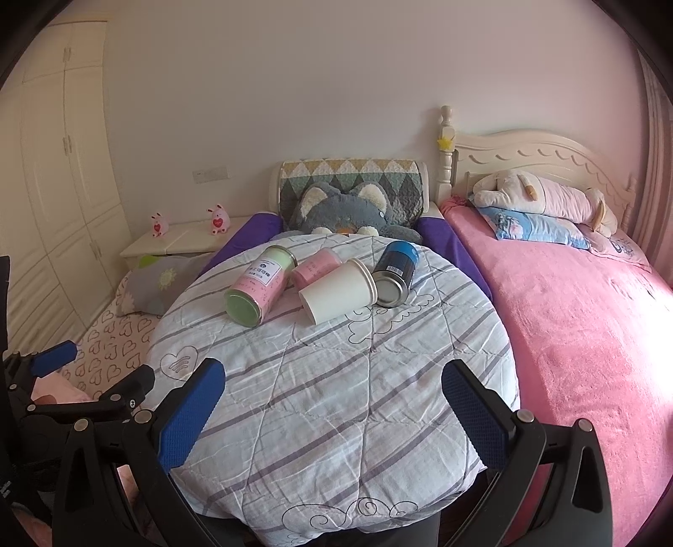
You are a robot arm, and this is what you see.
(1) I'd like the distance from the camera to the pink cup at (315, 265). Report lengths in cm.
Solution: 39.5 cm
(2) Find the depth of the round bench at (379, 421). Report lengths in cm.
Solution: 23.7 cm
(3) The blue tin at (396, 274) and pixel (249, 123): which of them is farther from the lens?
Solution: pixel (249, 123)
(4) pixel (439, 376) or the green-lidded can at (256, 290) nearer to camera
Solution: pixel (439, 376)
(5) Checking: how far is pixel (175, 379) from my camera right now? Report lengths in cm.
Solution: 28.3 cm
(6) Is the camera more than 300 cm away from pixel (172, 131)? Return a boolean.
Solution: false
